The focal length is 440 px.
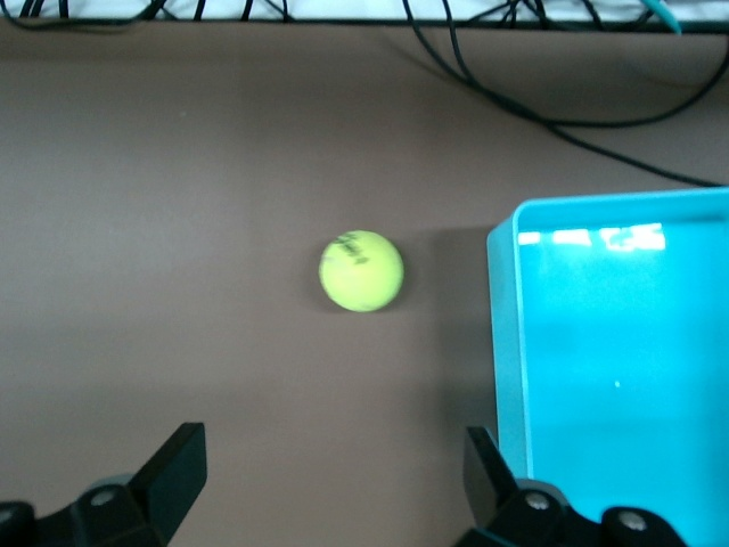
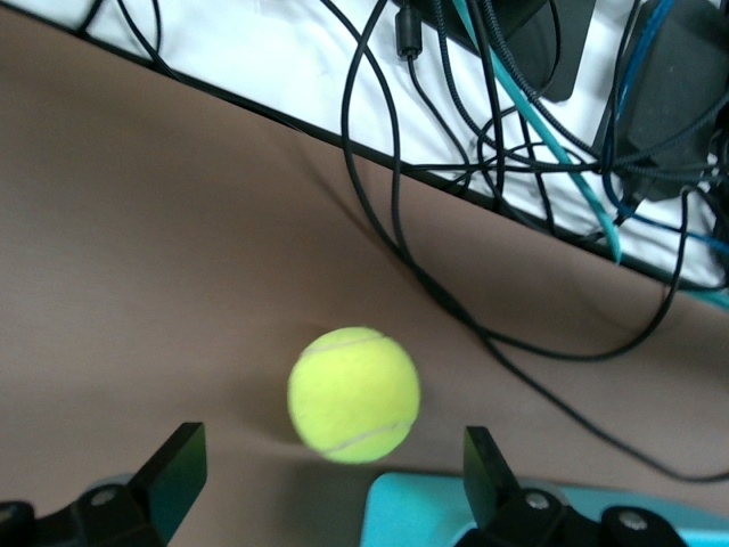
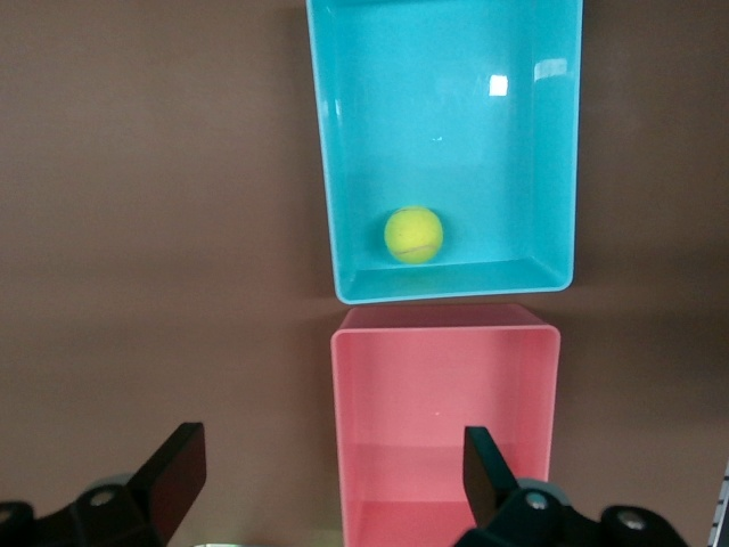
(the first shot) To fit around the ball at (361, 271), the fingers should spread 70 millimetres.
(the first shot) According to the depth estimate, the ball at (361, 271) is 344 millimetres from the camera.
